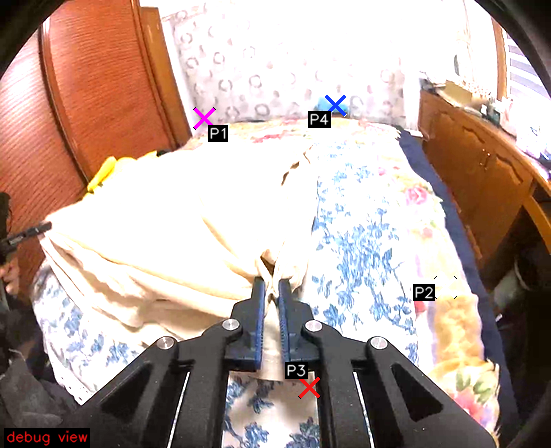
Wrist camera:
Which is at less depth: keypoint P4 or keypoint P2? Keypoint P2.
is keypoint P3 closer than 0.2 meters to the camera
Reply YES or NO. YES.
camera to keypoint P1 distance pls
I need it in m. 2.089 meters.
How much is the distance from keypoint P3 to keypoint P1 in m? 2.510 meters.
